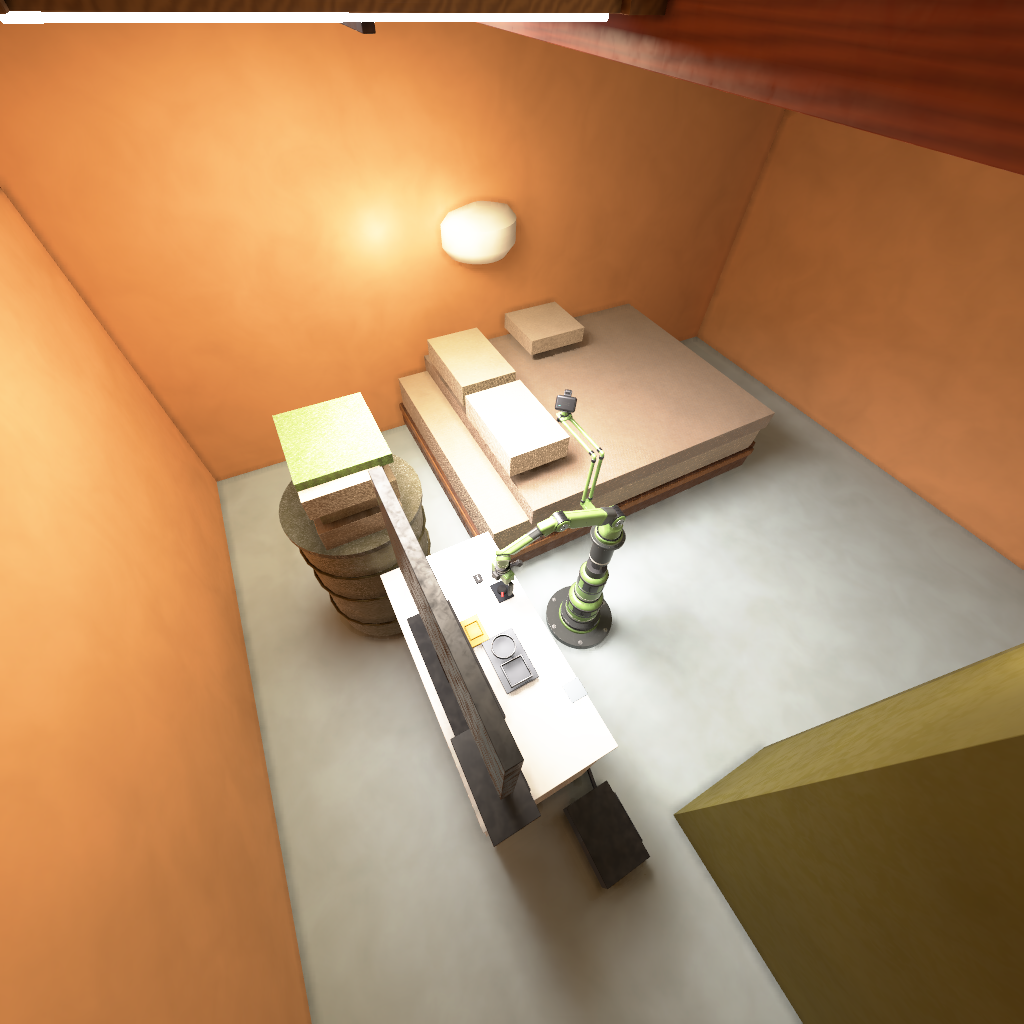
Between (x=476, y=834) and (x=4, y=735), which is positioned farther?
(x=476, y=834)

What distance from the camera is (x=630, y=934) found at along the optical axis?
1.946m

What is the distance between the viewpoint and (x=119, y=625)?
5.072ft

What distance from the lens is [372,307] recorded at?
3065 millimetres

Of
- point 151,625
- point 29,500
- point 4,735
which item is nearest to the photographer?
point 4,735

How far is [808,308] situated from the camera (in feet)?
12.698

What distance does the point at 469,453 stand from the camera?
3.040 m

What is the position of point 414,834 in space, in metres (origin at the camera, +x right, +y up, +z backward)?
(-0.471, -1.559, -2.136)

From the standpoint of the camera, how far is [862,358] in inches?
143.29

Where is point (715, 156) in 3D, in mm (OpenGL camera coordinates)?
(1612, 2816, -3500)

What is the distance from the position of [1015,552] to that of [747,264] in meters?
3.170

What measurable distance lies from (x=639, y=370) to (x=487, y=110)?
1.920 metres

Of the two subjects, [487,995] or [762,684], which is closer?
[487,995]

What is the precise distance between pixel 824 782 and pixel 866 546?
2.783m

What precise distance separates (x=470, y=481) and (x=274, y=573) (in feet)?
4.816

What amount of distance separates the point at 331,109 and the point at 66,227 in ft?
4.595

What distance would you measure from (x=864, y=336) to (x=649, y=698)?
3.388 metres

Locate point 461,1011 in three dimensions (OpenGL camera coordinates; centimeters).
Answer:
(-20.4, -202.2, -178.8)

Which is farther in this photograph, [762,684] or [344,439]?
[762,684]

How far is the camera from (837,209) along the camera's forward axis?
3.431 m

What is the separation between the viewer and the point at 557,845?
213.0 centimetres

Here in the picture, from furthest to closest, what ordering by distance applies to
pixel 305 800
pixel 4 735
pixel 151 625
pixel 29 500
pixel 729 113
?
1. pixel 729 113
2. pixel 305 800
3. pixel 151 625
4. pixel 29 500
5. pixel 4 735

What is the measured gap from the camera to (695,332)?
496.6cm
